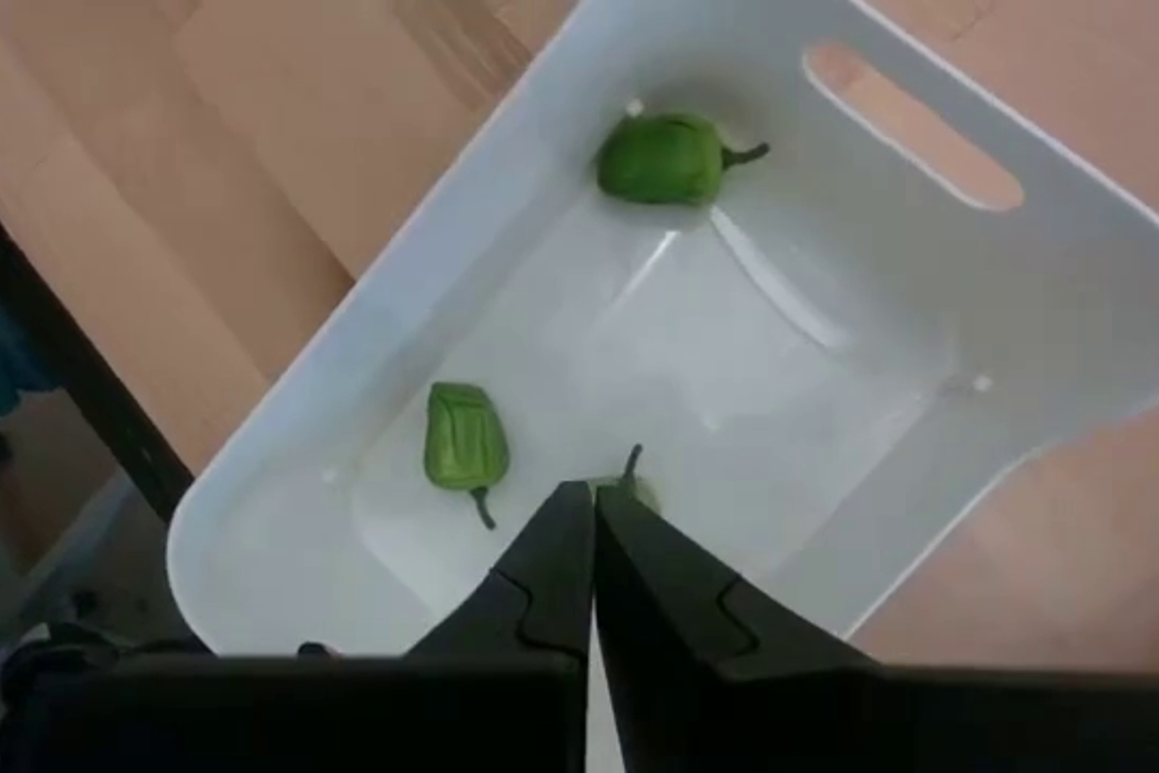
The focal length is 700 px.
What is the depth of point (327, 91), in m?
0.241
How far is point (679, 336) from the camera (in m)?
0.221
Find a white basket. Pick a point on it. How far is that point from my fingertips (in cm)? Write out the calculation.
Where the fingertips would meet: at (599, 508), depth ≈ 10.9 cm
White basket: at (844, 336), depth ≈ 21.3 cm
Forward = object depth − fingertip depth = 21.3 − 10.9 = 10.4 cm
Right of the fingertips ≈ 8.5 cm
Down from the fingertips ≈ -3.5 cm
Total distance = √(forward² + right² + down²) = √(10.4² + 8.5² + (-3.5)²) = 13.9 cm
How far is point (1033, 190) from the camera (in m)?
0.141
